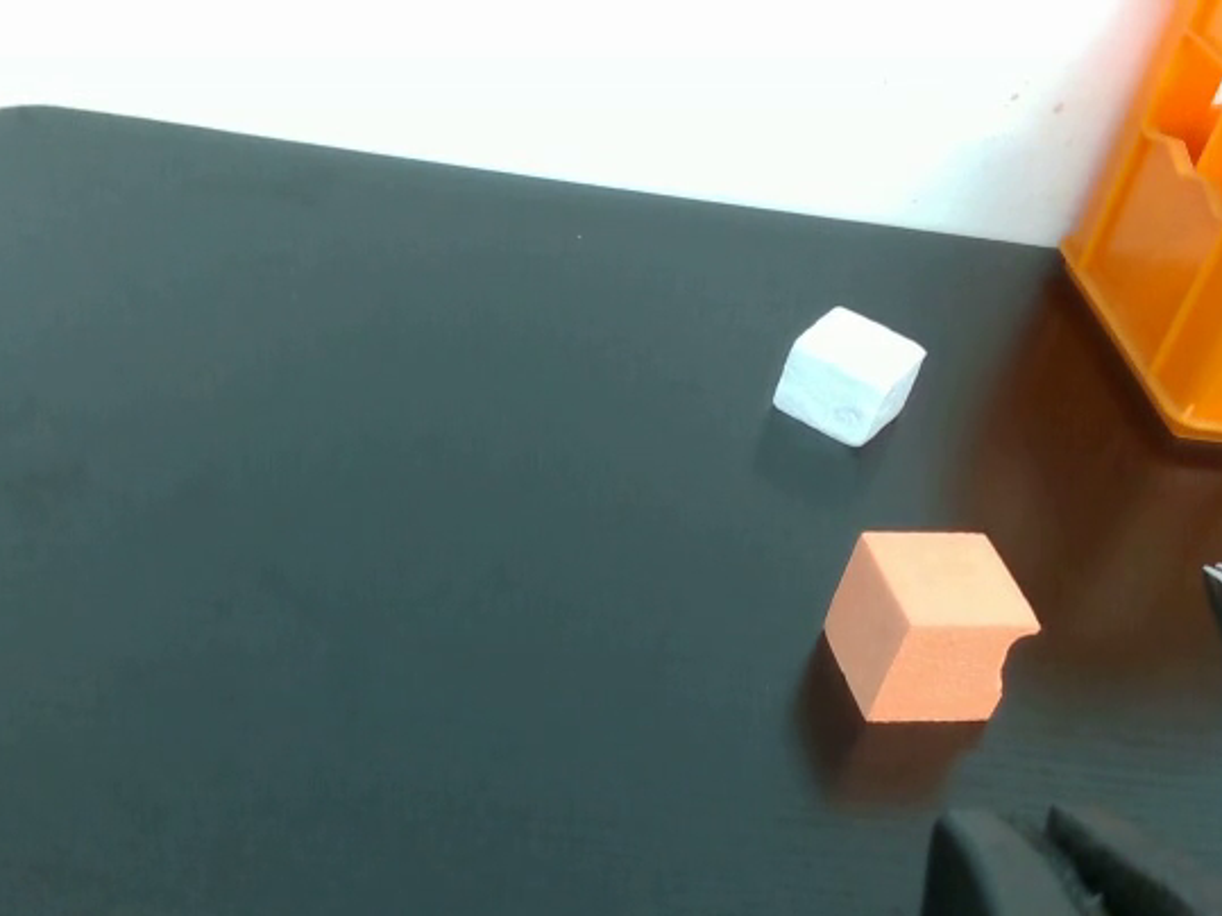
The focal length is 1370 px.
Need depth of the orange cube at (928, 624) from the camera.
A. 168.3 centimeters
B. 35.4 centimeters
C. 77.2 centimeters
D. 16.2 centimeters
B
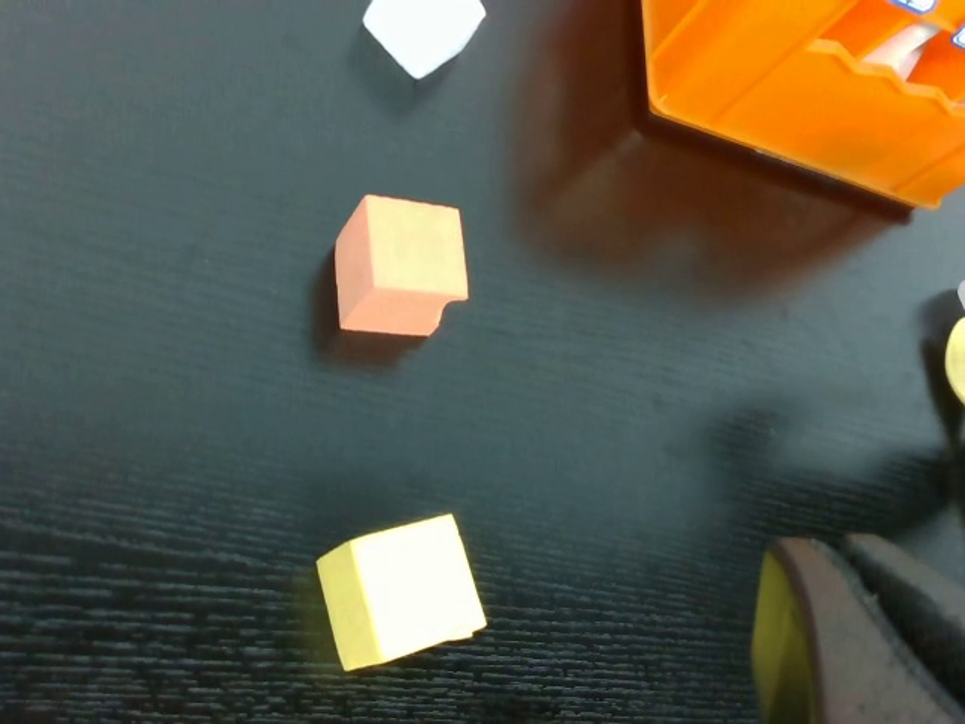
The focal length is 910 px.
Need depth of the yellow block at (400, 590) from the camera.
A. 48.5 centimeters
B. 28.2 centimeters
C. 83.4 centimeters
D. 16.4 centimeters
B
